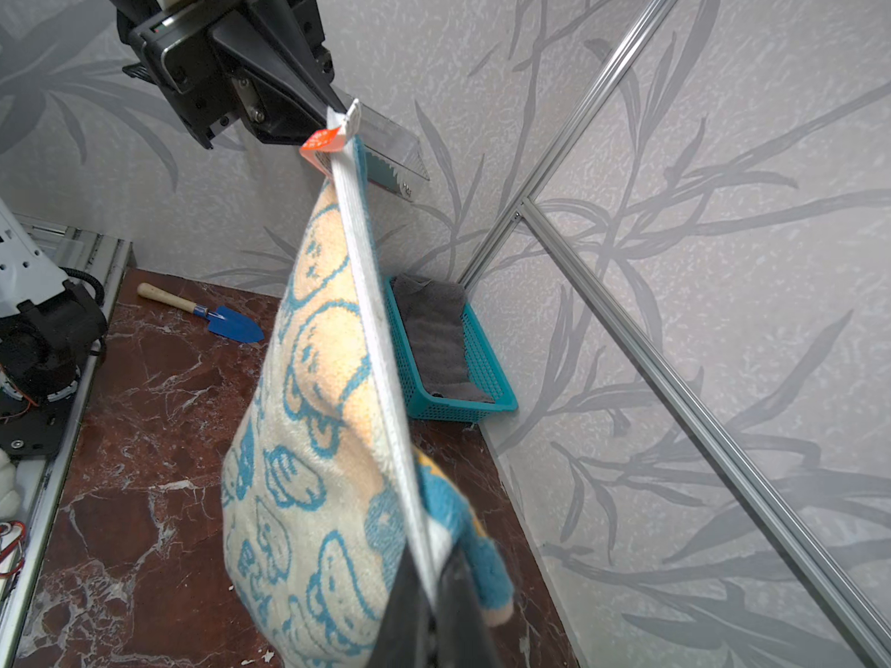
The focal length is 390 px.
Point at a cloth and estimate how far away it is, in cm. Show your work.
Pixel: (431, 301)
Edge pixels: (425, 278), (457, 399)
Span in pixels = sqrt((457 - 425)**2 + (399 - 278)**2) = 125 px
True span ~ 28.8 cm
Depth = focal length * true span / span in pixels = 390 * 28.8 / 125 = 89.9 cm
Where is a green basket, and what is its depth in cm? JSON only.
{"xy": [427, 407], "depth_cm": 76.7}
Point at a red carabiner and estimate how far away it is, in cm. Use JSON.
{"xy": [17, 543], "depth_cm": 39.8}
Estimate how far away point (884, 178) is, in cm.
46.6
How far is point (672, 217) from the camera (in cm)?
65.9
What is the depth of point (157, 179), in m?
0.68
